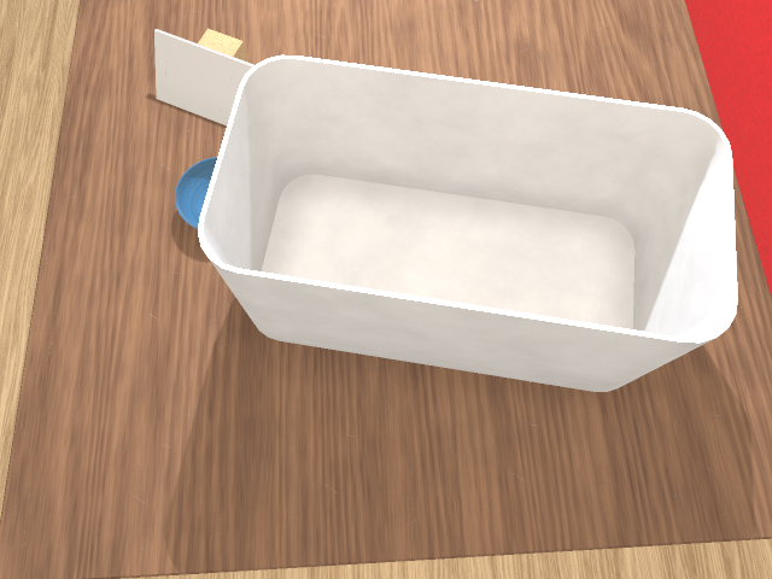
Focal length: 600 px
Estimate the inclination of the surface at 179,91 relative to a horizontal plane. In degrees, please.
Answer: about 58°
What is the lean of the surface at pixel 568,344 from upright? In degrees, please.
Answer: about 0°
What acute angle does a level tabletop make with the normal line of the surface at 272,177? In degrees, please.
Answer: about 0°
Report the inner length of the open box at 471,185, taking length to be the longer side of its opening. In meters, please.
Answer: about 0.375 m
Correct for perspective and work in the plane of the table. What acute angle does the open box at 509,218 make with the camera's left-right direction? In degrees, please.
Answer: about 9°
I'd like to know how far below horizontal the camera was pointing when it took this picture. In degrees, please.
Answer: about 70°
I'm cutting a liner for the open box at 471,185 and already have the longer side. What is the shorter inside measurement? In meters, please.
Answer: about 0.184 m
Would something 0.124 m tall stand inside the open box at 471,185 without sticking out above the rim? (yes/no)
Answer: yes
